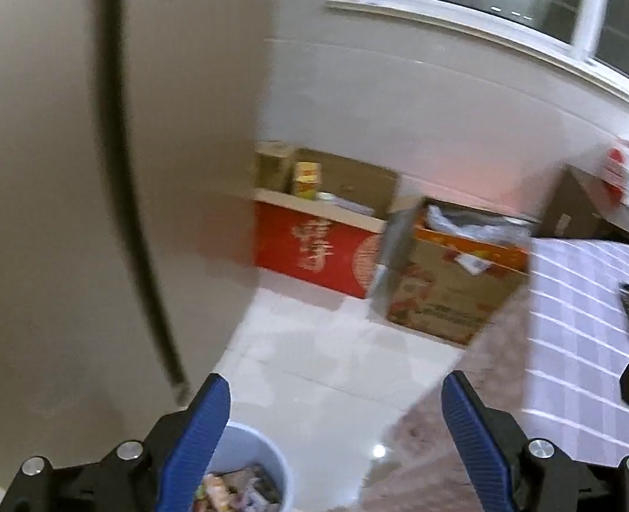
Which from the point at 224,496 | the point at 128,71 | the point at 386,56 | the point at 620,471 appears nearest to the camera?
the point at 620,471

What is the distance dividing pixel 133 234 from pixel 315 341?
2.250 feet

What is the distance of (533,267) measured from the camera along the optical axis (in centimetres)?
30.6

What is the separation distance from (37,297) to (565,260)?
0.623 m

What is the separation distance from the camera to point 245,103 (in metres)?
0.759

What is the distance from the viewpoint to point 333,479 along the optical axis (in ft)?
2.464

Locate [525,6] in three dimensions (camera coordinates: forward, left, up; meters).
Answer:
(0.851, -0.680, 0.860)

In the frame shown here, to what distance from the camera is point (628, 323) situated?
25.4 cm

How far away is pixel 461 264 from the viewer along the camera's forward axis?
0.968 m

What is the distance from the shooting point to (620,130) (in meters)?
0.794

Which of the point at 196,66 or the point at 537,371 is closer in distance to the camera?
the point at 537,371

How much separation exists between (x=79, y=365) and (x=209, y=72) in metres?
0.538

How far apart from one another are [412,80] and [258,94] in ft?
1.634

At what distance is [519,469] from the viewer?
61 mm

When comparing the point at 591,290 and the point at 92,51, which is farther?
the point at 92,51

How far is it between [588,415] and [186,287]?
0.721 metres

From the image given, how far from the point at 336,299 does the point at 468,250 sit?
1.606ft

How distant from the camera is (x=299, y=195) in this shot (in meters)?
1.127

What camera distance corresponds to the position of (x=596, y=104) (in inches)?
31.34

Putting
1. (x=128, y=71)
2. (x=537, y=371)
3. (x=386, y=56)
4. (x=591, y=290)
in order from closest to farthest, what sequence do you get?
1. (x=537, y=371)
2. (x=591, y=290)
3. (x=128, y=71)
4. (x=386, y=56)

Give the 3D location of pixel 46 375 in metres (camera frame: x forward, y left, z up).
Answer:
(0.387, 0.381, -0.156)

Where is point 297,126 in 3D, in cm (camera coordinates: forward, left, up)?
(122.4, 6.3, 45.7)

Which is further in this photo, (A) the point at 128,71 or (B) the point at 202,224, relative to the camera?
(B) the point at 202,224
